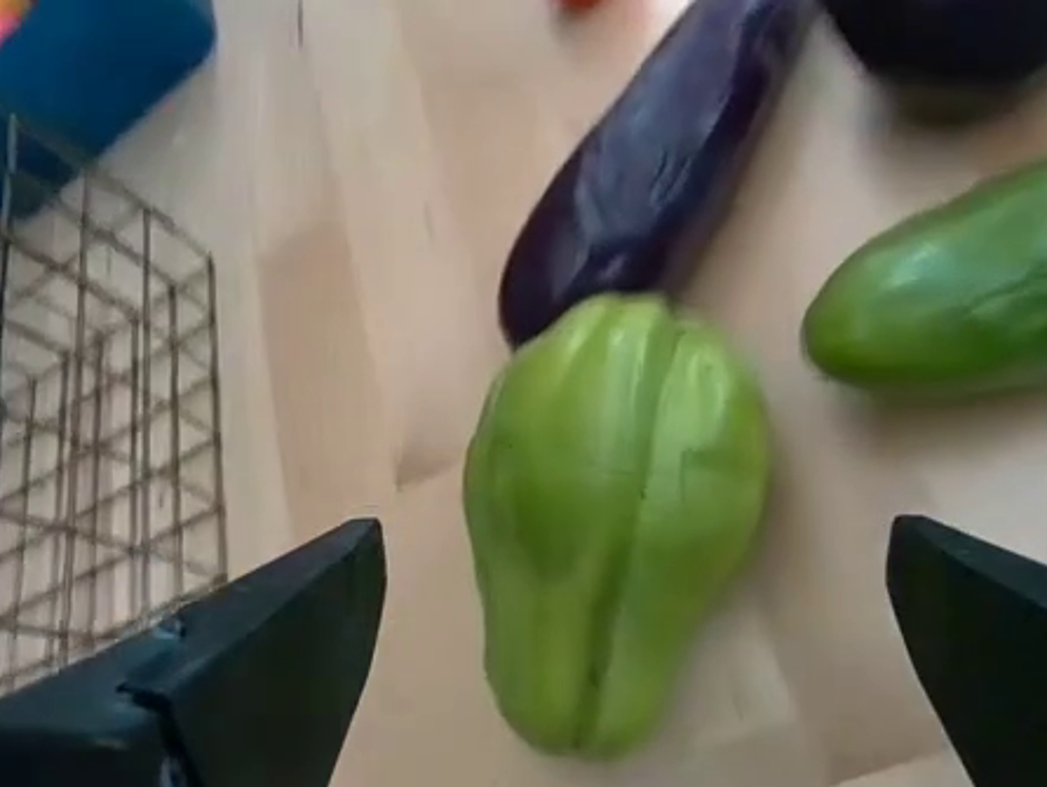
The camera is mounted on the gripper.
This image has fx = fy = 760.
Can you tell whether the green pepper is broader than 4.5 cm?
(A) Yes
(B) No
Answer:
(A) Yes
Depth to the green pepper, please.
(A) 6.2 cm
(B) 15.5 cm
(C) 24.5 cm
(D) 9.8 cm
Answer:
(B) 15.5 cm
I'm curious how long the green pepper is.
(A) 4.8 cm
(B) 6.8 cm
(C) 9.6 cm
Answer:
(C) 9.6 cm
